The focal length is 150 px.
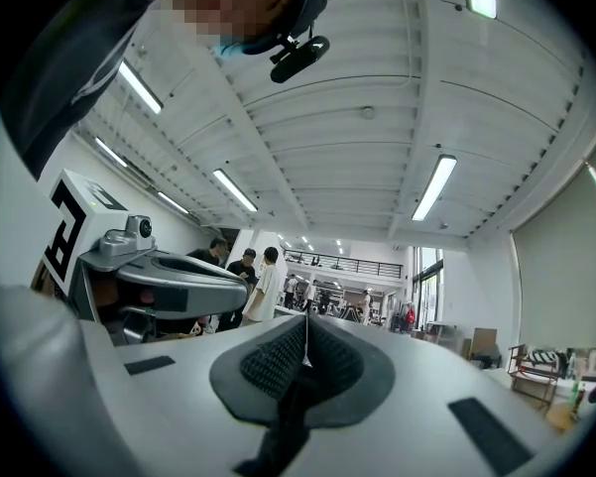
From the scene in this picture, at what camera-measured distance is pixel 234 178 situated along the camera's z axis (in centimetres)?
308.5

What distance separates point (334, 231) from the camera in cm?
376.0

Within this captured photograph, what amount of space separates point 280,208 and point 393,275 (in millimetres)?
3940

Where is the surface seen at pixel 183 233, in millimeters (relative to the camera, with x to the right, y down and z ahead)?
(-4324, -183, 4952)

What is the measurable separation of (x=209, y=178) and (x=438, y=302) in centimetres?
698.3

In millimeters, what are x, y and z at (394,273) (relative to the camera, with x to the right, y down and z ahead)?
(3002, 1097, 4117)

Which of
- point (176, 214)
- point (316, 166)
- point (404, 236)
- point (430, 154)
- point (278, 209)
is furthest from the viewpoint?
point (176, 214)

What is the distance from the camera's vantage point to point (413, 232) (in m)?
3.00

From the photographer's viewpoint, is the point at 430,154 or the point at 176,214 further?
the point at 176,214

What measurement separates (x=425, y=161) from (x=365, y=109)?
3.656 feet

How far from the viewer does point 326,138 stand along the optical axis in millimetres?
1794

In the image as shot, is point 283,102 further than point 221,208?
No

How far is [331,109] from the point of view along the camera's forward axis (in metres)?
1.41

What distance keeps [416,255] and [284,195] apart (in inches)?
181.41

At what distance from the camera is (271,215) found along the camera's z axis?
13.750 feet

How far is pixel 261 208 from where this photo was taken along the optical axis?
404.4cm

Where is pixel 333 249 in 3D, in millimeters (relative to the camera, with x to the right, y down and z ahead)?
(1111, 342, 4568)

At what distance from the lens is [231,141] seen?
217.3cm

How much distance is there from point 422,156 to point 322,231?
109.39 inches

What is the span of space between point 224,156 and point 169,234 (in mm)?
4068

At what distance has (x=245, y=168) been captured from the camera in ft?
8.95

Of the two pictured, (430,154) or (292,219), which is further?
(292,219)

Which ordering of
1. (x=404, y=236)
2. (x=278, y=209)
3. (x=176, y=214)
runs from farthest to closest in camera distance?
(x=176, y=214) > (x=278, y=209) > (x=404, y=236)
